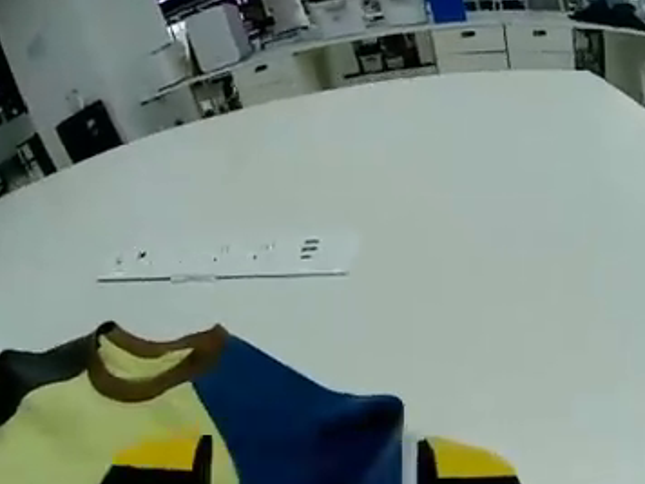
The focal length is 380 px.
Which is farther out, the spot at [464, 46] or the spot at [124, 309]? The spot at [464, 46].
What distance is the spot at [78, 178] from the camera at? 82.6cm.
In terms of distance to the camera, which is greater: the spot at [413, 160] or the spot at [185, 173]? The spot at [185, 173].
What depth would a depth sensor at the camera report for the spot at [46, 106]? 232.9cm.
